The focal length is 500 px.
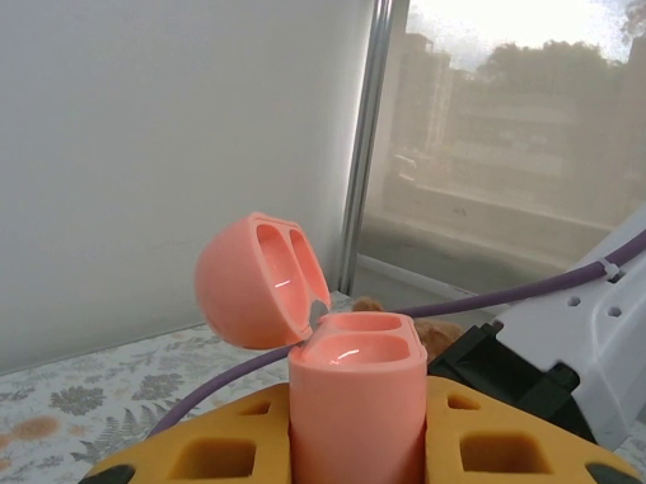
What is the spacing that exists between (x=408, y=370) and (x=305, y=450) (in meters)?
0.019

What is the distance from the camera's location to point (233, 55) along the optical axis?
81.5 cm

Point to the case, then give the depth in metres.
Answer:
(356, 426), 0.068 metres

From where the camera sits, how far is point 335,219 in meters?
1.107

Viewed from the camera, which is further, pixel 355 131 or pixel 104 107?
pixel 355 131

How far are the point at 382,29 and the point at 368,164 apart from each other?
278mm

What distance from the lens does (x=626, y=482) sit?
6.2 cm

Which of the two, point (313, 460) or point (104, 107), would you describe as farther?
point (104, 107)

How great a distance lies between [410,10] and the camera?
3.257 feet

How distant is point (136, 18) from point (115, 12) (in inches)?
1.16

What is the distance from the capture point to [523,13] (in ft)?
2.792

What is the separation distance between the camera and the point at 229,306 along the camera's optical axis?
0.242 ft

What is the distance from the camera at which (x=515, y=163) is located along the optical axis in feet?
2.940

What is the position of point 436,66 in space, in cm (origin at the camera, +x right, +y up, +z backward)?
(22.7, 34.9, -97.2)

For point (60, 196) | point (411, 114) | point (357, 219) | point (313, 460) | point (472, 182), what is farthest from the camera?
point (357, 219)

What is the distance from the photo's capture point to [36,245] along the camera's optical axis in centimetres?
68.4

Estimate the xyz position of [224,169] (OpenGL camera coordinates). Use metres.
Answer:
(-0.168, 0.125, -0.865)

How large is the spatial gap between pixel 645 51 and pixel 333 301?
695 mm
